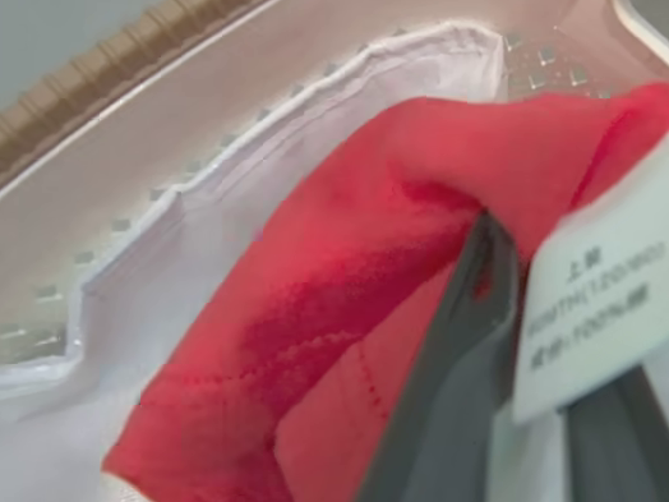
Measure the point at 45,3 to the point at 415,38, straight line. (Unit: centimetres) 23.0 centimeters
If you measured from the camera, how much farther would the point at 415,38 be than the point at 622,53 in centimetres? 4.1 centimeters
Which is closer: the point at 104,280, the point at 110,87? the point at 110,87
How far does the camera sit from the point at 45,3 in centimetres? 36.0 centimeters
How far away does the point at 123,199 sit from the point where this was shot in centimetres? 21.5 centimeters
